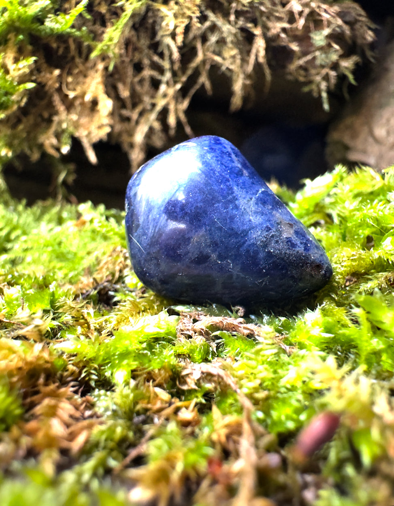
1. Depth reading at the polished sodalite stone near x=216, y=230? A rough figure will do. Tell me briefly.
Roughly 0.05 metres from the viewpoint.
